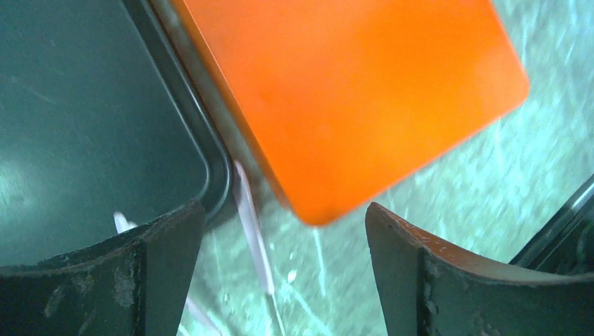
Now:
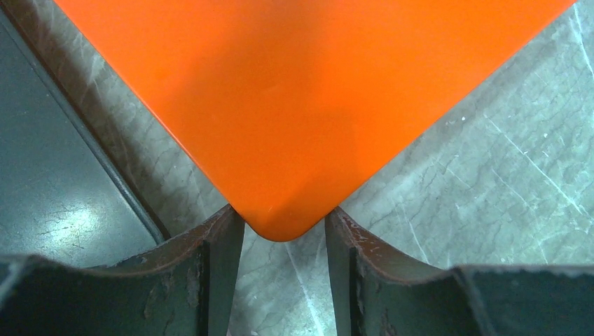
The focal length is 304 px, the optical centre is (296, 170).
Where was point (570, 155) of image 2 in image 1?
[481, 154]
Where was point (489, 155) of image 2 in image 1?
hidden
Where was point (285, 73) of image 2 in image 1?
[350, 55]
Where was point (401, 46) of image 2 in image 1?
[415, 56]
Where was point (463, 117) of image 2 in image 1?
hidden
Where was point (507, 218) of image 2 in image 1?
[443, 189]
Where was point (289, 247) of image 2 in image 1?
hidden
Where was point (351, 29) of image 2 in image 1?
[390, 39]
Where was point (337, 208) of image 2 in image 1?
on the gripper
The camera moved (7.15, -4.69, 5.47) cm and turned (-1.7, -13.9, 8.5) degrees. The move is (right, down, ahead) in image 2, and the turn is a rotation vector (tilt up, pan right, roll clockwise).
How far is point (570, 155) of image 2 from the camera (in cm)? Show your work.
Same point in image 1: (481, 154)
Lens distortion: small
Corrected for the turn = (481, 154) rotated by (1.7, 13.9, -8.5) degrees = (597, 101)
Parallax in y = 101 - 155 = -54 px
Pixels from centre = 101 - 170 = -69 px
Depth = (focal length × move down - pixels from centre × move ahead) / parallax = (304 × (-4.69) - (-69) × 5.47) / (-54) = (-1425.76 - (-377.43)) / (-54) = -1048.33 / (-54) = 19.4 cm
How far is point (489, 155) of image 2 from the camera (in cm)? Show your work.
Same point in image 1: hidden, so can't triangulate
Depth by eye ≈ 19.3 cm
